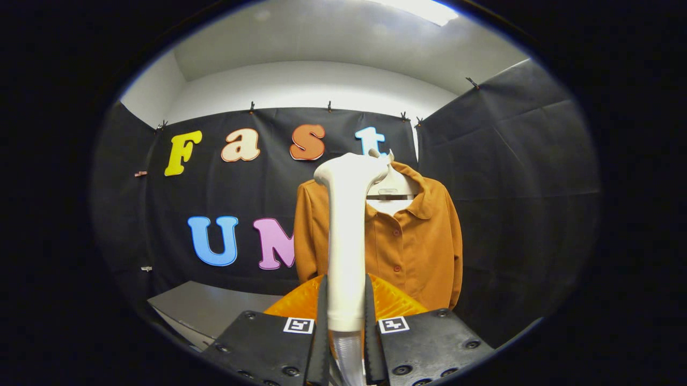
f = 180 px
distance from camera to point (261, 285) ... 28.9 inches
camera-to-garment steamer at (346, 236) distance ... 5.1 inches
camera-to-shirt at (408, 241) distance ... 14.7 inches
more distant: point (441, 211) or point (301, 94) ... point (301, 94)
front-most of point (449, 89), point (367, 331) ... point (367, 331)
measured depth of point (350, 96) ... 44.4 inches
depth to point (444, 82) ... 62.6 inches
